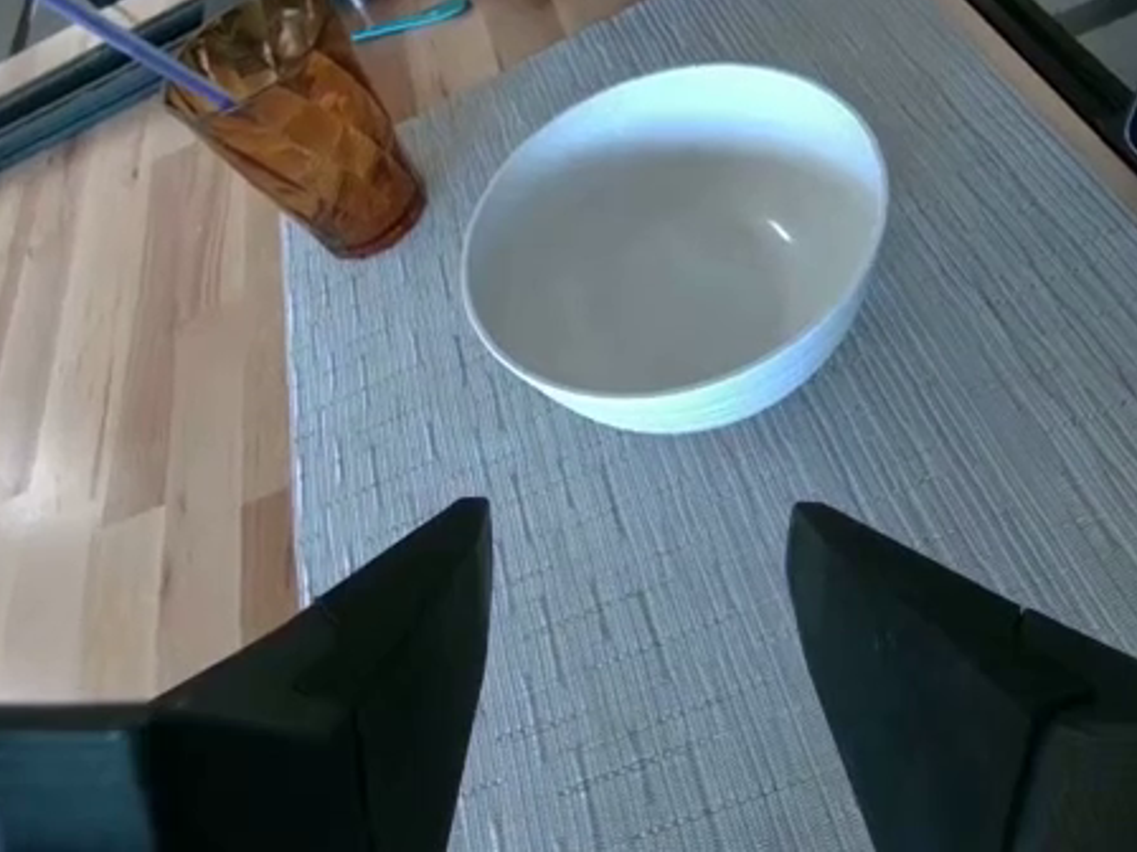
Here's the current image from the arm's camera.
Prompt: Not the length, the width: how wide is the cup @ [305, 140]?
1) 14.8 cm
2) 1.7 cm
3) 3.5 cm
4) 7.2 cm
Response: 4

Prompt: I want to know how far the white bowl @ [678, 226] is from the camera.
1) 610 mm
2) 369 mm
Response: 2

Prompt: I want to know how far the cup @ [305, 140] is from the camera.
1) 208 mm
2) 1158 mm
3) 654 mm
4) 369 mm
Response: 4

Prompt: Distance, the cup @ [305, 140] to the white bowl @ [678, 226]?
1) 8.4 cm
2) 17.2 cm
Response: 2

